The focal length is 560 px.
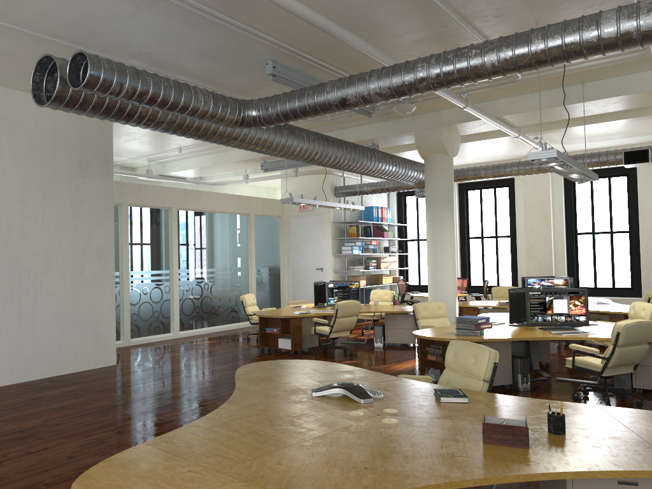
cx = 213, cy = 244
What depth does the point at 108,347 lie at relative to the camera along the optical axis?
9.73m

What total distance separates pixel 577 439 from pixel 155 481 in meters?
2.37

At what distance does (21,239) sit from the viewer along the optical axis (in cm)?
859

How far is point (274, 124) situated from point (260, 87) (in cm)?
226

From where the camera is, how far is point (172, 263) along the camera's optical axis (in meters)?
13.1

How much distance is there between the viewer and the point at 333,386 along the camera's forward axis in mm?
4248

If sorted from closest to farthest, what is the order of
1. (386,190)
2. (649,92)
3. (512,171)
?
(649,92) → (512,171) → (386,190)

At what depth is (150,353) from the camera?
10950mm

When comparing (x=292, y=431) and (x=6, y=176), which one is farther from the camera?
(x=6, y=176)

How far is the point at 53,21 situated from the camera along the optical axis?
20.3 ft

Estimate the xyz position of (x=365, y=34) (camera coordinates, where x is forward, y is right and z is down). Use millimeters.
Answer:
(6714, 1814, -2502)

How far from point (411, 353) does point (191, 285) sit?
5.37m

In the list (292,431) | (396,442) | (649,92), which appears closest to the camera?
(396,442)

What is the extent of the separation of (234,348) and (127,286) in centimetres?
265

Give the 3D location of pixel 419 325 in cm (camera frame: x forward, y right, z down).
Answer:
(928, 339, 132)

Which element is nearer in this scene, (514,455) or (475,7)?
(514,455)

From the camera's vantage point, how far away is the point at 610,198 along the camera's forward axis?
1453cm

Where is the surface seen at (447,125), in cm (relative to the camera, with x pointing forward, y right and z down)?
(1020, 424, -216)

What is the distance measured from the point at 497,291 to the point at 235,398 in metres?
11.5

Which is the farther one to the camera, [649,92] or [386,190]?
[386,190]

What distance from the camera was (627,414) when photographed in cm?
363

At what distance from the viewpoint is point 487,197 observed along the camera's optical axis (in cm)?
2219

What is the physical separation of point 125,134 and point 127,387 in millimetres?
5699
